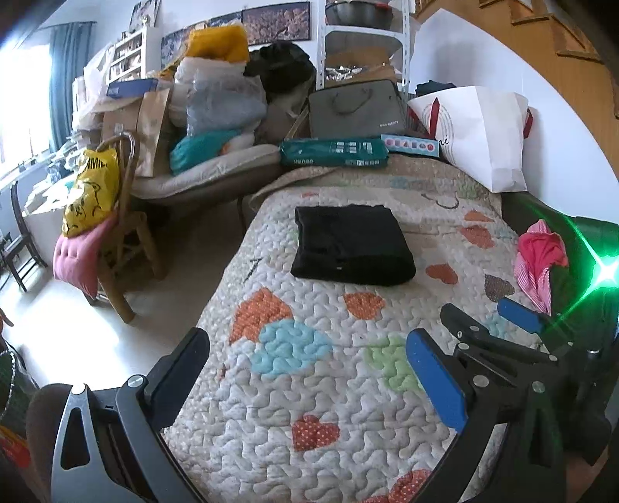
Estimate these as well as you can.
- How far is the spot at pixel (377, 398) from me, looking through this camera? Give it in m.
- 0.211 metres
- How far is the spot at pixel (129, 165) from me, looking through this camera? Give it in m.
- 0.593 metres
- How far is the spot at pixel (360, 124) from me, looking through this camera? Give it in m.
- 0.773 metres
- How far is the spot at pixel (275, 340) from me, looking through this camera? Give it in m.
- 0.278 metres
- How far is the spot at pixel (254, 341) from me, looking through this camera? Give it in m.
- 0.278 metres
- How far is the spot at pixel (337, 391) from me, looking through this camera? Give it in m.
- 0.222 metres
